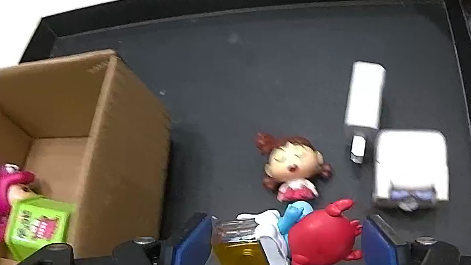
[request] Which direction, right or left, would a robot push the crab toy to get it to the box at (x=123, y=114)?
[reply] left
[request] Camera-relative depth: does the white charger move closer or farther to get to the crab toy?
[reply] closer
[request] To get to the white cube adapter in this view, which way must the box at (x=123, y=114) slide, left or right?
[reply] right
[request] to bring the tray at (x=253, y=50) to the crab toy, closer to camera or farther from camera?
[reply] closer
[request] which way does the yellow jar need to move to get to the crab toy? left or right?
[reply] right
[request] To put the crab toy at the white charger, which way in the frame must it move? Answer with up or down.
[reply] up
